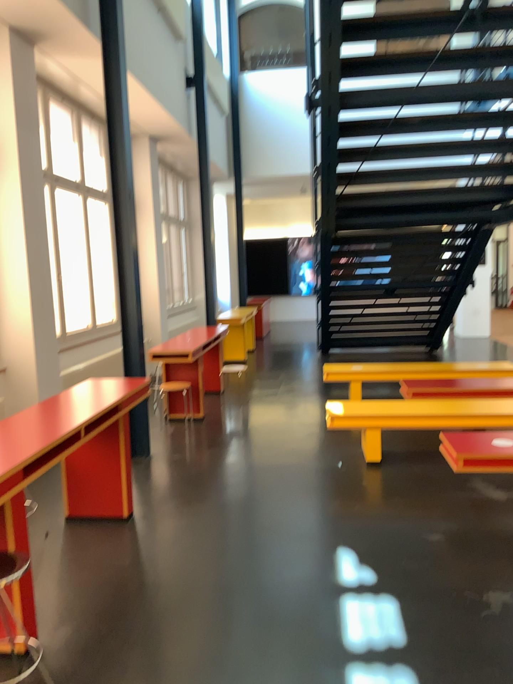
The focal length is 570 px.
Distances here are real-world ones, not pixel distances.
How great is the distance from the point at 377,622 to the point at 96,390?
6.87 ft

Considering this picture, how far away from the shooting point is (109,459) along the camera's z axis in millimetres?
3916

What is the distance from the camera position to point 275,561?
128 inches

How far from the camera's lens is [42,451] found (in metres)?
2.68

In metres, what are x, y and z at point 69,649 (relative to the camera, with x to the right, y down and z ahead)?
(-0.84, 1.42, 2.57)

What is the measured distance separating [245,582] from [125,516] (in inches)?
47.6

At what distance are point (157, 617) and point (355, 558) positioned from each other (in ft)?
3.83

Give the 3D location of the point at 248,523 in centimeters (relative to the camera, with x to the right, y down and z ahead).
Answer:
(-5, 125, 376)

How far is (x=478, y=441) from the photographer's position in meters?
4.09

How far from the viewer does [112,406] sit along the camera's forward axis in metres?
3.50

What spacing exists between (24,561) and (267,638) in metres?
1.17

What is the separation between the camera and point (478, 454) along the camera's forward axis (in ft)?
13.2

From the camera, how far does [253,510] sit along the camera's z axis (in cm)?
396

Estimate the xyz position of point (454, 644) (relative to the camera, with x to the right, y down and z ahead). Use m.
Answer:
(0.88, 1.37, 2.52)

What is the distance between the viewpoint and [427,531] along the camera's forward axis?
3.56 meters

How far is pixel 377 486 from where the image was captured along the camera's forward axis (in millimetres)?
4285
